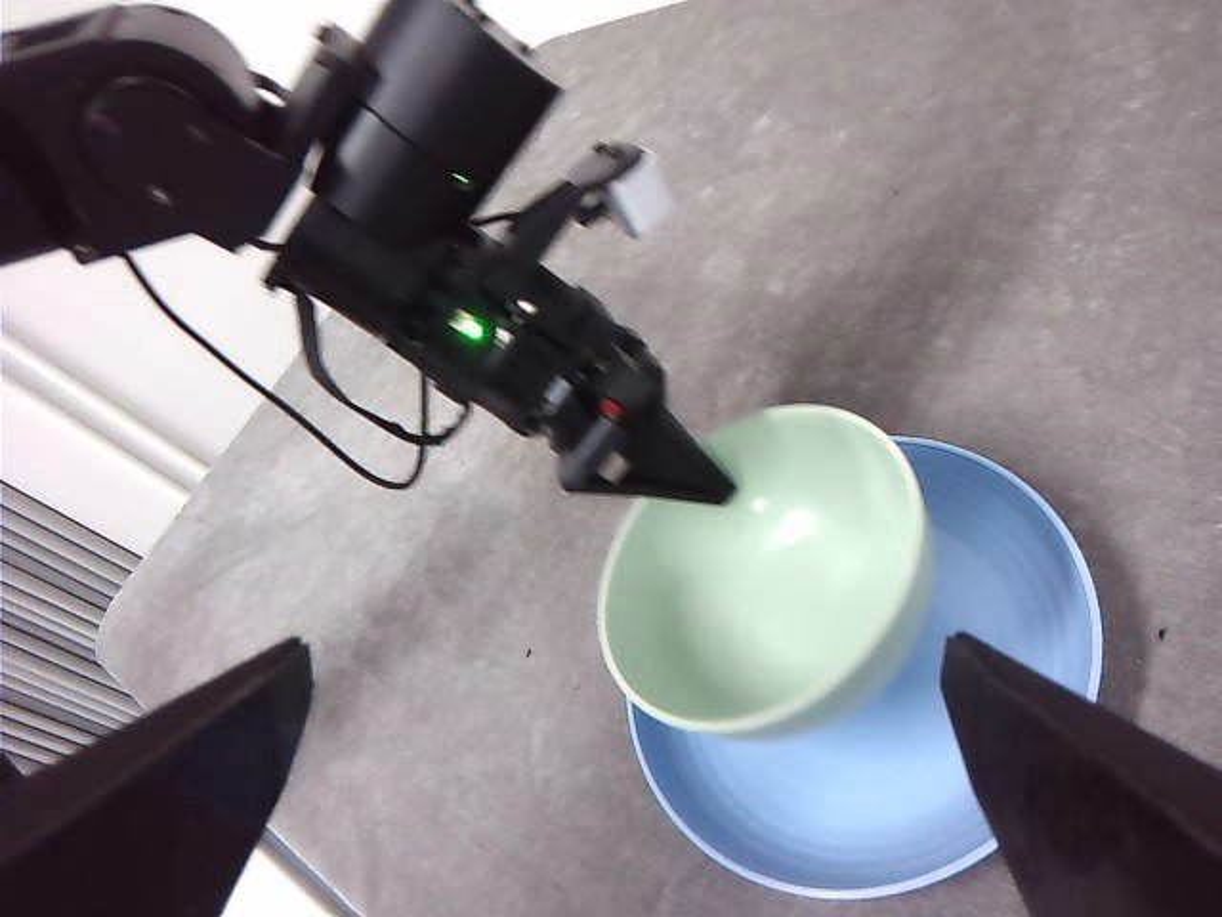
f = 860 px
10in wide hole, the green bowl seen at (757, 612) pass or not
Yes.
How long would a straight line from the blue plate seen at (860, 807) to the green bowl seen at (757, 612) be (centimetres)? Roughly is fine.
9cm.
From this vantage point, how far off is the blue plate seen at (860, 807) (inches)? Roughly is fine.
13in.
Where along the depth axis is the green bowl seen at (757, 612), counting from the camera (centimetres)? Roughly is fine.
37cm.
